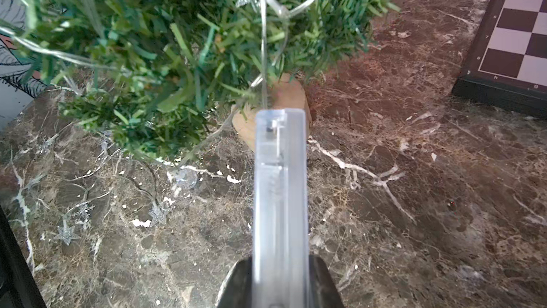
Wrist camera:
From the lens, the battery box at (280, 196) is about 0.084 metres away.
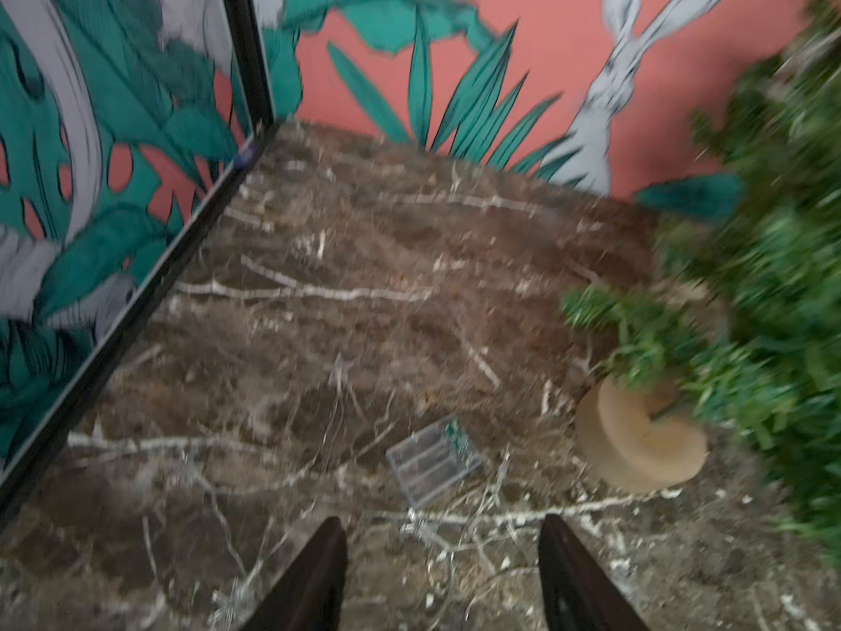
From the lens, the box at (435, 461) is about 0.351 metres away.
